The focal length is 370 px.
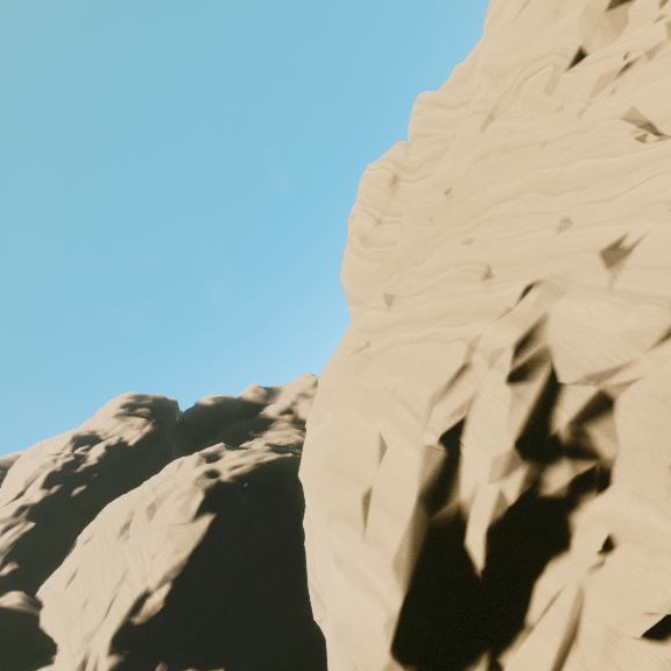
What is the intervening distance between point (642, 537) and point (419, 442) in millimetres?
4625

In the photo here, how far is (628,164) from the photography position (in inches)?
405

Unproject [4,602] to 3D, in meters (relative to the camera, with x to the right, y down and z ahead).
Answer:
(-38.77, 31.27, 45.40)

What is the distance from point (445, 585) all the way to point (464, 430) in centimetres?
356

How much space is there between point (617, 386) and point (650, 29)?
1366 centimetres

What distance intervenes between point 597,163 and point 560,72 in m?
6.02

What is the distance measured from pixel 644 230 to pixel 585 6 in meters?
11.9

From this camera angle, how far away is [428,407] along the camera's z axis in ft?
29.8

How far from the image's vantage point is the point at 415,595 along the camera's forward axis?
28.5ft

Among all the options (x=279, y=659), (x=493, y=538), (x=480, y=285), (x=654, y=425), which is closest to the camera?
(x=654, y=425)

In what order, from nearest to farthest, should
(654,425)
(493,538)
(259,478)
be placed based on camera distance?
(654,425) < (493,538) < (259,478)

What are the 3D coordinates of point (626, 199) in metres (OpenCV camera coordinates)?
(7.49, -3.50, 9.33)

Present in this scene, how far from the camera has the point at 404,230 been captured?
19.3m

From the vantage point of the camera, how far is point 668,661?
7.14m

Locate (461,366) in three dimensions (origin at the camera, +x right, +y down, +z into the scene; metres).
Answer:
(2.98, 0.71, 8.70)

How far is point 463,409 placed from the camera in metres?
8.73

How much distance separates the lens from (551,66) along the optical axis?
14.5m

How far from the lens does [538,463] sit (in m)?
8.18

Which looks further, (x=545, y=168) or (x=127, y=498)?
(x=127, y=498)

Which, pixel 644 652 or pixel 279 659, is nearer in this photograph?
pixel 644 652

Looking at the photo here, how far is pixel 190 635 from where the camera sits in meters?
38.3

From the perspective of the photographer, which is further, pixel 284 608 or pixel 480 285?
pixel 284 608

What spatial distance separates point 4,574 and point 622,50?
74.3m
